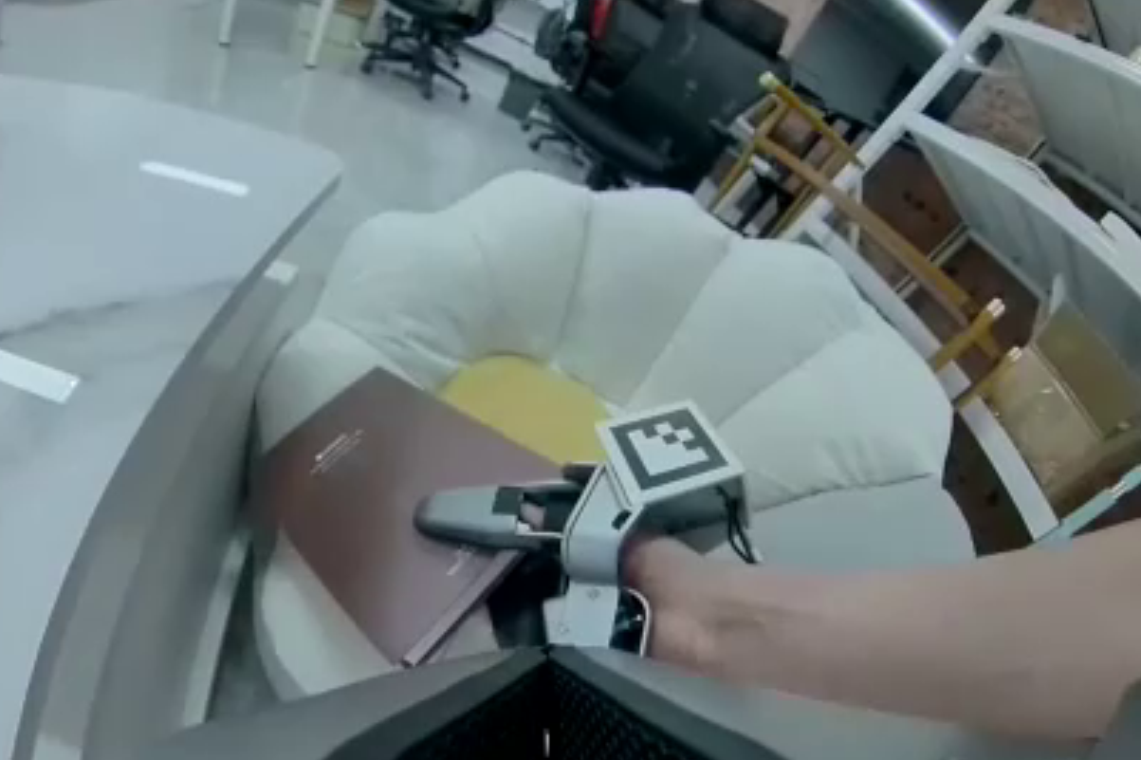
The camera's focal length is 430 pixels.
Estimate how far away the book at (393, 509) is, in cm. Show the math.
Real span ≈ 14.7 cm
Endpoints: (322, 581), (479, 424)
Span in the image = √((479 − 322)² + (581 − 424)²) = 222 px
Depth = focal length × real span ÷ span in the image = 430 × 14.7 ÷ 222 = 28.5 cm
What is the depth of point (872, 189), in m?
1.452
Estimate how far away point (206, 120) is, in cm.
24.0
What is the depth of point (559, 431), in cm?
49.7
